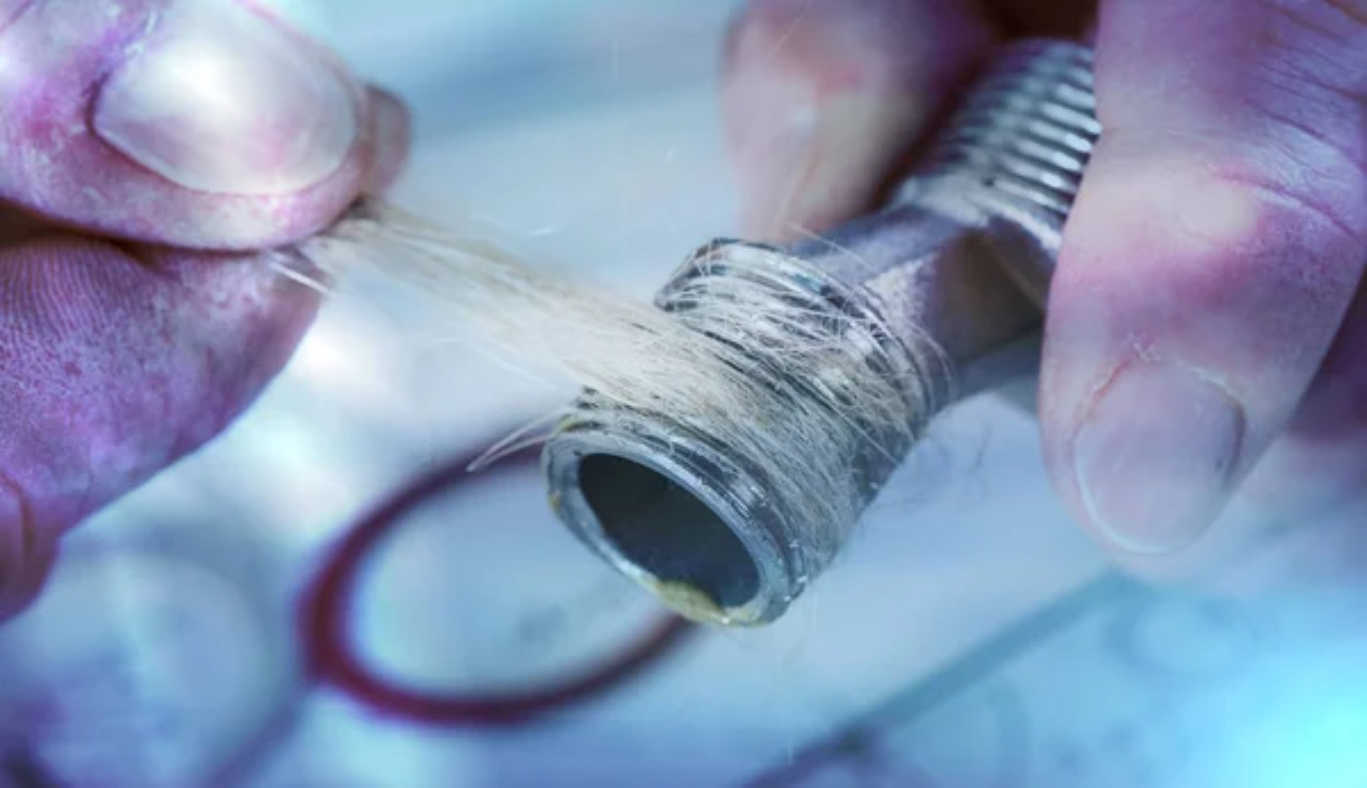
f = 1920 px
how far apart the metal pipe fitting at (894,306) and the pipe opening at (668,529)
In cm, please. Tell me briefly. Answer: 2.2 cm
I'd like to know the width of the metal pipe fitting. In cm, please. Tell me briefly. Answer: Close to 1.9 cm.
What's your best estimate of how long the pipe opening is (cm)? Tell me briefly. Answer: It's 1.5 cm long.
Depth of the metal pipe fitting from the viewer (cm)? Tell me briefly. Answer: The depth is 13.3 cm.
